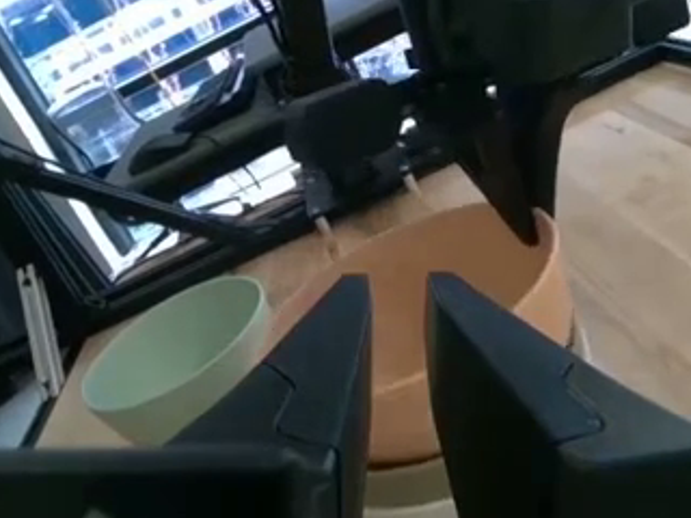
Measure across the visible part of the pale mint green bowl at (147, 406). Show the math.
Physical size ≈ 14.9 cm
Edge pixels: (103, 418), (264, 291)
Size in the image = √((264 − 103)² + (418 − 291)²) = 205 px
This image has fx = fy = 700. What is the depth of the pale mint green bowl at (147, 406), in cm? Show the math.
Depth = focal length × physical size ÷ size in the image = 700 × 14.9 ÷ 205 = 50.9 cm
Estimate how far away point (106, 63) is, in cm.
360.4
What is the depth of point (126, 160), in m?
1.29
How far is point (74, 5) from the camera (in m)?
3.52
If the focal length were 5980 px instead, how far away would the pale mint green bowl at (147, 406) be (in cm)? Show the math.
Depth = focal length × physical size ÷ size in the image = 5980 × 14.9 ÷ 205 = 434.6 cm
